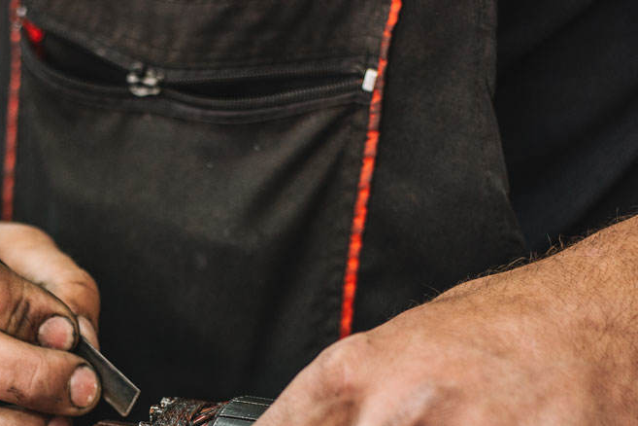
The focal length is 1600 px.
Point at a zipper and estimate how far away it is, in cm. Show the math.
Pixel: (181, 78)
Edges: (30, 47), (373, 88)
Size in the image = sqrt((373 - 30)^2 + (88 - 47)^2) = 345 px
True size: about 12.5 cm
Depth = focal length * true size / size in the image = 1600 * 12.5 / 345 = 58.0 cm
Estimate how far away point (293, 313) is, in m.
0.586
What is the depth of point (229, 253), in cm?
58.4
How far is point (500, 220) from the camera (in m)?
0.553
